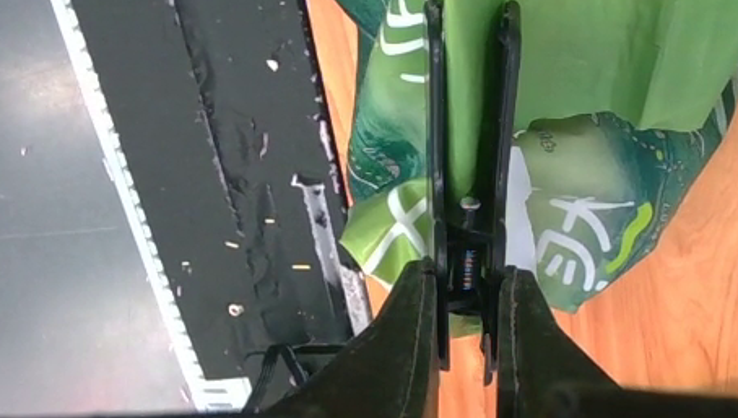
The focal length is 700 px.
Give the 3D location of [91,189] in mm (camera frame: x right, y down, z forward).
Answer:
(-152, -11, 413)

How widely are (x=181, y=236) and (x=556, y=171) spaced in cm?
27.8

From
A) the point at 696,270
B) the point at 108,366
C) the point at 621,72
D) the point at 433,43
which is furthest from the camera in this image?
the point at 108,366

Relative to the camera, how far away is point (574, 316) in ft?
1.204

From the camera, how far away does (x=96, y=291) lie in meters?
0.448

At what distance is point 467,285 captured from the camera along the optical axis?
140 mm

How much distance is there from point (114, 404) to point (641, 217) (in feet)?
1.345

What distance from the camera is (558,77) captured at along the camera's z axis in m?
0.159

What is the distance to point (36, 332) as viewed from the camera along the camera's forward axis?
1.567 feet

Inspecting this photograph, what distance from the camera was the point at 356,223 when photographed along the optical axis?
19.0cm

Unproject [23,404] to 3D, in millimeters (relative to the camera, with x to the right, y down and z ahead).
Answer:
(-233, 133, 514)

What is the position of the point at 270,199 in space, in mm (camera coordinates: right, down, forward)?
(-51, -5, 384)

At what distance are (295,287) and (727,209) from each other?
23.6cm

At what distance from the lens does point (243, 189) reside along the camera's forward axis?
15.18 inches

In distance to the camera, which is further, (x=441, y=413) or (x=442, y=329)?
(x=441, y=413)

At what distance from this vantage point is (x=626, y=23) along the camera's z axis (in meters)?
0.150

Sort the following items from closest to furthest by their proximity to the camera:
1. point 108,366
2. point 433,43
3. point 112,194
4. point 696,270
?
1. point 433,43
2. point 696,270
3. point 112,194
4. point 108,366

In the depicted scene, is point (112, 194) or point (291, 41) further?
point (112, 194)

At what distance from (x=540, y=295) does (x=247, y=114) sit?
27.0cm

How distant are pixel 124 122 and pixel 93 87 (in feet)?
0.076

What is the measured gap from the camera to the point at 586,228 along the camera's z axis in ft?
0.598

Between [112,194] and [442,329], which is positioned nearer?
[442,329]

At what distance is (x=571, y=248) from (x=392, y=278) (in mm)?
49
